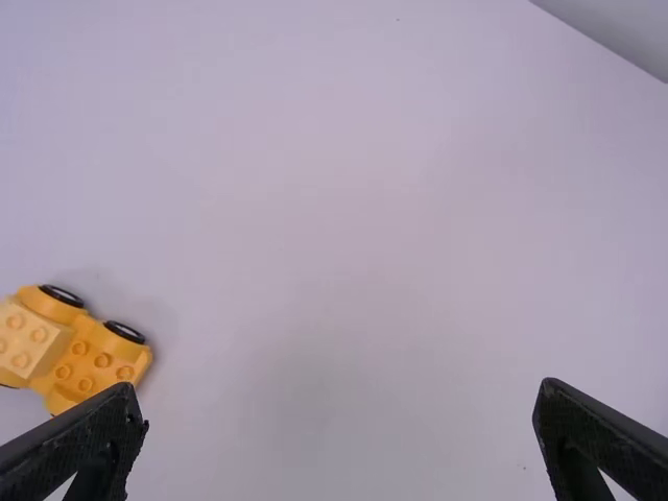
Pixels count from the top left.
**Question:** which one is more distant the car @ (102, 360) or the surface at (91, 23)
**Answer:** surface at (91, 23)

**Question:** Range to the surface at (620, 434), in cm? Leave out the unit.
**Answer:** 6.7

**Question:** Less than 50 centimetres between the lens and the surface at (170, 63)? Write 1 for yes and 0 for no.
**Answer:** 1

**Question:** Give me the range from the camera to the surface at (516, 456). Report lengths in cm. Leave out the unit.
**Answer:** 27.9

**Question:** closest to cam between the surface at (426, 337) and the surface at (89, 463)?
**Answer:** surface at (89, 463)

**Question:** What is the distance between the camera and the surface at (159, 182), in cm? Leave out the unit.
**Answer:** 29.5

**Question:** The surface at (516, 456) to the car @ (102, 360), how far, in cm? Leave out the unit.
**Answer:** 27.8

